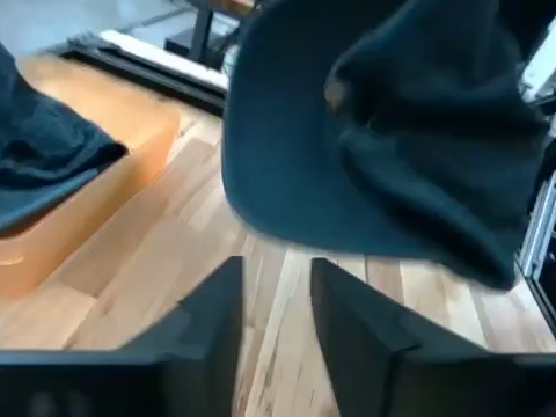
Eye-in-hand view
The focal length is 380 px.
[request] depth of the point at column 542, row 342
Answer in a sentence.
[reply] Along the camera's viewing axis, the point at column 542, row 342 is 43.2 cm out.
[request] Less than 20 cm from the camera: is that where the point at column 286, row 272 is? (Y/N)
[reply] N
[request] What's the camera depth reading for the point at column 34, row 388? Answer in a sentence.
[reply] In this image, the depth of the point at column 34, row 388 is roughly 3.3 cm.
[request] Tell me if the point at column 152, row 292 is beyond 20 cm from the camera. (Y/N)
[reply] Y
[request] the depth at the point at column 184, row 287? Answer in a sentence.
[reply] The point at column 184, row 287 has a depth from the camera of 31.6 cm.
